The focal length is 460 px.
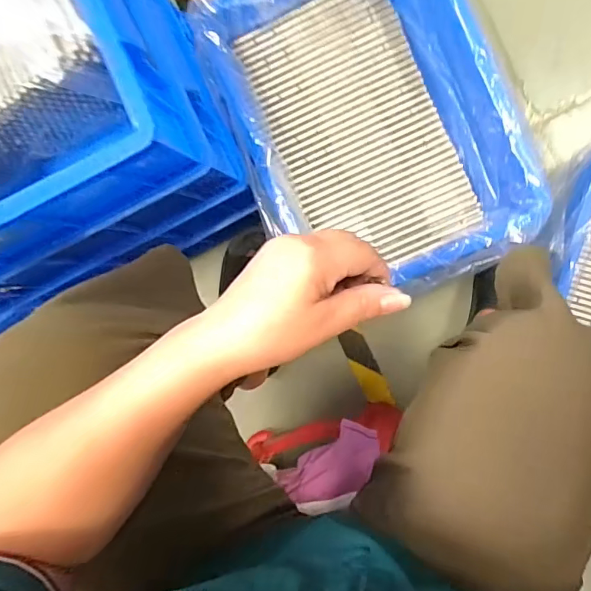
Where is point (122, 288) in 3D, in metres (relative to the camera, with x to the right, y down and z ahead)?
(-0.164, -0.008, 0.492)

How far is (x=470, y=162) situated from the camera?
0.612 metres

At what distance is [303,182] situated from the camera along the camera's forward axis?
1.997ft

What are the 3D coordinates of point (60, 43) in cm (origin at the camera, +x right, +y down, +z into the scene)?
(-19.1, -21.3, 42.3)

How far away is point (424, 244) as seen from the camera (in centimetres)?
58.1

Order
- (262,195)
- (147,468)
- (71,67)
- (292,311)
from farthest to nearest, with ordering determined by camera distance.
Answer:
(262,195) → (71,67) → (147,468) → (292,311)

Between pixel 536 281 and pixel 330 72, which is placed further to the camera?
pixel 330 72

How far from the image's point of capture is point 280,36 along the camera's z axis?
0.618 metres

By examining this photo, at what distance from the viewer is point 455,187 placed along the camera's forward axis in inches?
22.58

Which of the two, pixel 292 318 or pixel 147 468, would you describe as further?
pixel 147 468

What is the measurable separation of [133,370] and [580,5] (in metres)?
0.974

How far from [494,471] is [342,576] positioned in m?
0.113

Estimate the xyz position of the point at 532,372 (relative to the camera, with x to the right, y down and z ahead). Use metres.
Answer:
(0.153, 0.049, 0.274)

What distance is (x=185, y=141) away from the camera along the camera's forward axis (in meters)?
0.489

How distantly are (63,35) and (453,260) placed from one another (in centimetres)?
42.9

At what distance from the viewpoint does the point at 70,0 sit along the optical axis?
1.361 ft

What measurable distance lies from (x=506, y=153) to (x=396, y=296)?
0.348 m

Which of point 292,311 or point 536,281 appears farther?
point 536,281

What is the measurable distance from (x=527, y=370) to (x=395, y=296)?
98 millimetres

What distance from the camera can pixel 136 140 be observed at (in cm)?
39.9

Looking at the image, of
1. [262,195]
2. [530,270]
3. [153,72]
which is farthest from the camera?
[262,195]

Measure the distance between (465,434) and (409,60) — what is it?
1.575 ft

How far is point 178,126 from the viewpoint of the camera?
1.606 ft
